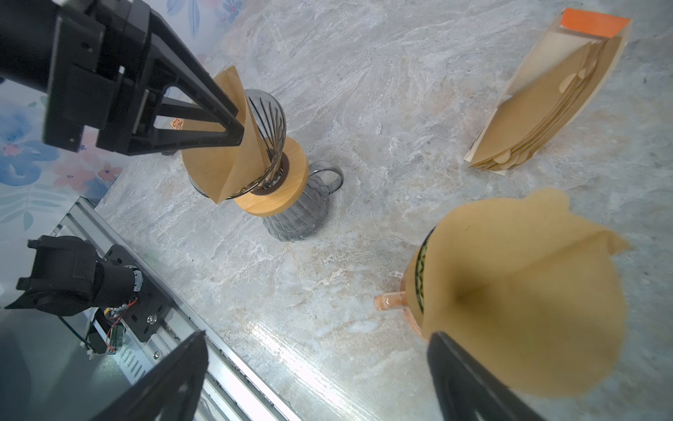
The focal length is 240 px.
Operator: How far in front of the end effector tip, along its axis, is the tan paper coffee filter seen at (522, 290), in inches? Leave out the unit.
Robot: 2.0
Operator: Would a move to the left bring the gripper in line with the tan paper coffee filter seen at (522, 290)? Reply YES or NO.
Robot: NO
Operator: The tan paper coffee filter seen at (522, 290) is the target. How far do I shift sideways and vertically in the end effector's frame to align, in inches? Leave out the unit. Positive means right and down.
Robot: 5.2, 0.9
